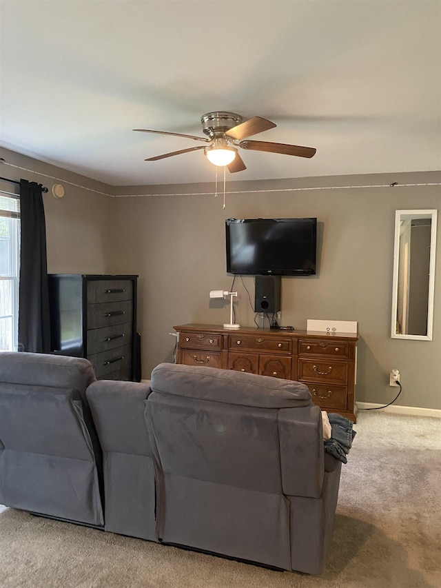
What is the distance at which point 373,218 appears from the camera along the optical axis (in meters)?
4.58

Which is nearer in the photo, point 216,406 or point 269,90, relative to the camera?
point 216,406

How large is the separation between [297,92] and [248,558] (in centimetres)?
246

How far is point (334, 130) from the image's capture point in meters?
3.18

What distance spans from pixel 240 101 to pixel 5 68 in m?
1.29

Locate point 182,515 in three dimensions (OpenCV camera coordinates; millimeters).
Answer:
(-182, 1072, 2117)

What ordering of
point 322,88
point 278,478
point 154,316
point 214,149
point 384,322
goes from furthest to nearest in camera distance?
point 154,316 → point 384,322 → point 214,149 → point 322,88 → point 278,478

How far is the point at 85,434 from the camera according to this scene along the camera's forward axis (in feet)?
7.23

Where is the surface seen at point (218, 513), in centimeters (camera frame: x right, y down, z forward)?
(-1, 103, 204)

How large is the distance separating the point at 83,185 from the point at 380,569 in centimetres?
447

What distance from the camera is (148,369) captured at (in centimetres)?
549

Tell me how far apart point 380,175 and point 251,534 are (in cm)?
376

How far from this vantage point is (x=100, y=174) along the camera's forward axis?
481 cm

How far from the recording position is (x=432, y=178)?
14.4 feet

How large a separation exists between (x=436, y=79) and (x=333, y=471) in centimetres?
210

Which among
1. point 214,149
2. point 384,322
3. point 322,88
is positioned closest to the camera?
point 322,88

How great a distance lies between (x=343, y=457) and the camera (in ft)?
6.70

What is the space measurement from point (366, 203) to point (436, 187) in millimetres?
678

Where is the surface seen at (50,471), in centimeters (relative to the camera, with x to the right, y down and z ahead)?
(-91, 95, 233)

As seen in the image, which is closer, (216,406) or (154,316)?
(216,406)

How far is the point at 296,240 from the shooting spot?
470cm

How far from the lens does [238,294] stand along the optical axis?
16.7 ft

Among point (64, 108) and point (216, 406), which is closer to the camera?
point (216, 406)
